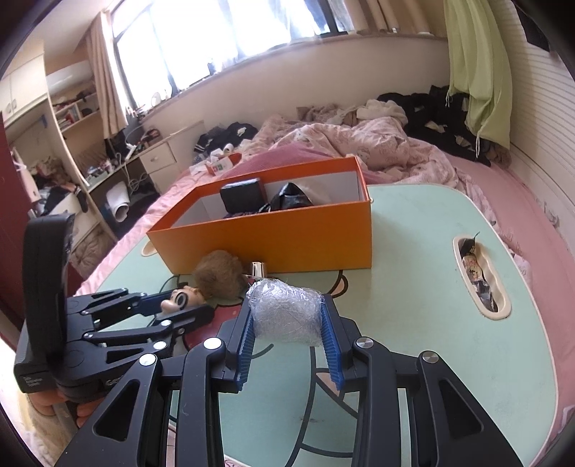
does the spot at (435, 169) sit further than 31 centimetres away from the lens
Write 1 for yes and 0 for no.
1
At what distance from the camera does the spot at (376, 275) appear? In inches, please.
7.3 inches.
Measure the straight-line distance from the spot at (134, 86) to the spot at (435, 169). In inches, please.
96.8 inches.
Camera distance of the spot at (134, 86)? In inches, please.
51.9 inches.
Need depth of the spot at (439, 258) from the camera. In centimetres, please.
17.6 centimetres.
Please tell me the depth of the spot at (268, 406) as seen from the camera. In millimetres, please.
117 millimetres.
